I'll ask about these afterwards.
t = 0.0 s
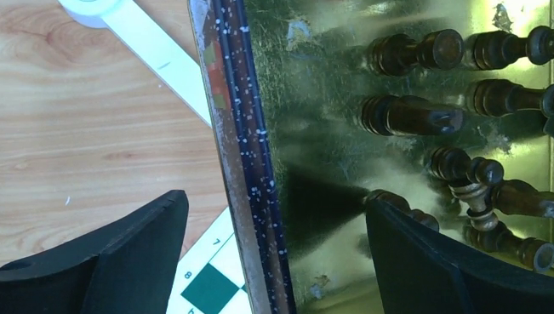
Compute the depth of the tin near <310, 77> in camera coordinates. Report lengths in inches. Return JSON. {"answer_in": 6}
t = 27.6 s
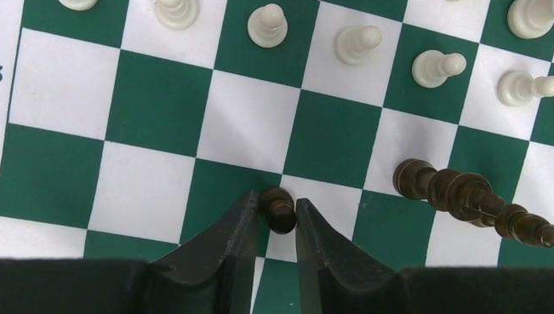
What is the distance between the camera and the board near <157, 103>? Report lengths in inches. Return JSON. {"answer_in": 6}
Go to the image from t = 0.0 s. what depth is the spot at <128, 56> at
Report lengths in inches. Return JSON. {"answer_in": 13}
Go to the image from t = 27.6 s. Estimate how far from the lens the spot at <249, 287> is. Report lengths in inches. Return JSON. {"answer_in": 4}
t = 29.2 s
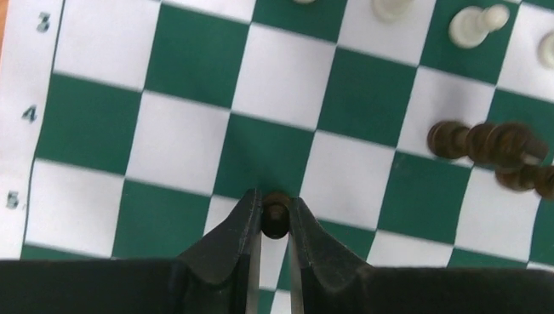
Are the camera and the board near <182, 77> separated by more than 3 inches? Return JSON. {"answer": true}
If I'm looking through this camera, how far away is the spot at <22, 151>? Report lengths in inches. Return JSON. {"answer_in": 6}
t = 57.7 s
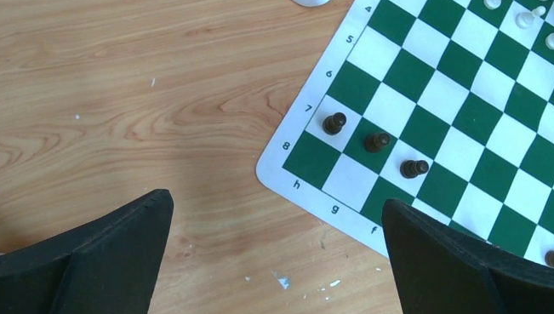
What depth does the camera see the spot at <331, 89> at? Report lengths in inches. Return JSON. {"answer_in": 12}
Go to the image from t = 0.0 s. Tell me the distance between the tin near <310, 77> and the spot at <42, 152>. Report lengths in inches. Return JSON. {"answer_in": 11}
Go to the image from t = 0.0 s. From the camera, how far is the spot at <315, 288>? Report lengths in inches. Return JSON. {"answer_in": 6}
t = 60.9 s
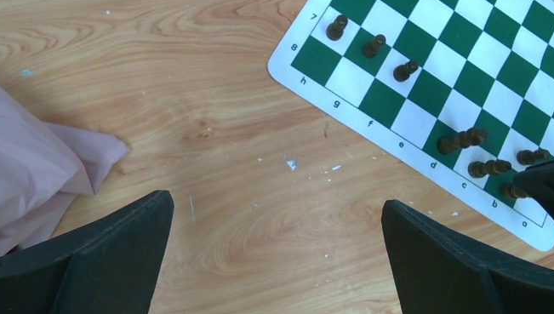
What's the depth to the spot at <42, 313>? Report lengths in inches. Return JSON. {"answer_in": 3}
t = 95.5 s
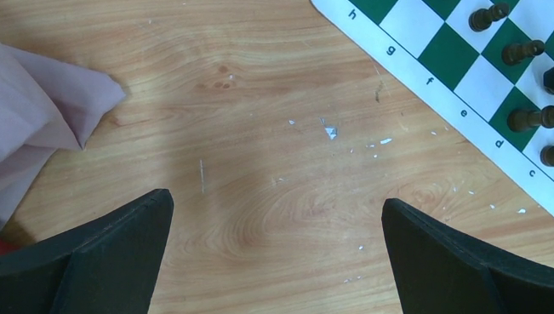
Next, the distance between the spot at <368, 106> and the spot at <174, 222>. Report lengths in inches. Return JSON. {"answer_in": 6}
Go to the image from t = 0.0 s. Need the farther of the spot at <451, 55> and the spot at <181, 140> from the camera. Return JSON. {"answer": "spot at <181, 140>"}
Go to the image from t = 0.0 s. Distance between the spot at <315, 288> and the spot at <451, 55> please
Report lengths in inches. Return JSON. {"answer_in": 4}
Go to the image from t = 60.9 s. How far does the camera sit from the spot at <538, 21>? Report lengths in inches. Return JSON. {"answer_in": 16}
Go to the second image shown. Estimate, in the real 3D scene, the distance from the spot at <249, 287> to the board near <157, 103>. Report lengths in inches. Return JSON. {"answer_in": 3}
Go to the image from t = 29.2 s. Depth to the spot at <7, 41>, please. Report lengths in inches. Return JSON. {"answer_in": 6}
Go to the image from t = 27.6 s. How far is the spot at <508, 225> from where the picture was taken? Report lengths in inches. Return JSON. {"answer_in": 6}
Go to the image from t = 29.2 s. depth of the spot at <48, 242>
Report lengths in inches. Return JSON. {"answer_in": 6}
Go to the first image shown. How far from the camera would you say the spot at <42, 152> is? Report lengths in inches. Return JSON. {"answer_in": 12}
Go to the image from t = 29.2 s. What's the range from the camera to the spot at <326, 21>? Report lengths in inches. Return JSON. {"answer_in": 6}
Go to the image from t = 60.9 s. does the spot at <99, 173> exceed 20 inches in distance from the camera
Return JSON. {"answer": false}
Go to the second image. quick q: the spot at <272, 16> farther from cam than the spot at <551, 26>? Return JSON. {"answer": false}
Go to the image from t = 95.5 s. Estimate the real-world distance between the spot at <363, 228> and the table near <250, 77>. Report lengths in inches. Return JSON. {"answer_in": 5}
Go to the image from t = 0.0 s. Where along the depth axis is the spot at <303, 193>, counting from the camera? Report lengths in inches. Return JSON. {"answer_in": 6}
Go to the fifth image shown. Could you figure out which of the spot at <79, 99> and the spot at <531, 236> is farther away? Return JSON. {"answer": "spot at <531, 236>"}
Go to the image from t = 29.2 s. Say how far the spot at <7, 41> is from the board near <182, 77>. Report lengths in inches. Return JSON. {"answer_in": 3}
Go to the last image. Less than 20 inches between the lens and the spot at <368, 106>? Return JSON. {"answer": true}
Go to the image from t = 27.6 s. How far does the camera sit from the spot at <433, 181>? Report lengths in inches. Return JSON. {"answer_in": 5}
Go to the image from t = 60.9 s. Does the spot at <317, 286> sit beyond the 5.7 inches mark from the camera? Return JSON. {"answer": true}
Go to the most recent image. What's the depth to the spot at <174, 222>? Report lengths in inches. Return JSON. {"answer_in": 10}
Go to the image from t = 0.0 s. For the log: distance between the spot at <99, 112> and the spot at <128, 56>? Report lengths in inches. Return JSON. {"answer_in": 2}
